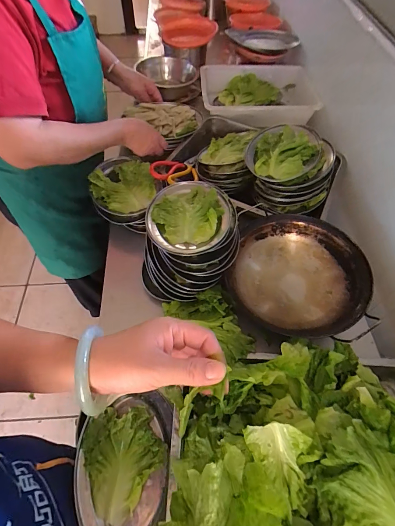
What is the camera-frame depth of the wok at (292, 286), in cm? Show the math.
Edge pixels: (224, 278), (373, 278)
Physical span across the line of sight ≈ 27.9 cm
Span in pixels = 373 − 224 = 149 px
Focal length ≈ 300 px
Depth = focal length × physical span ÷ span in pixels = 300 × 27.9 ÷ 149 = 56.2 cm
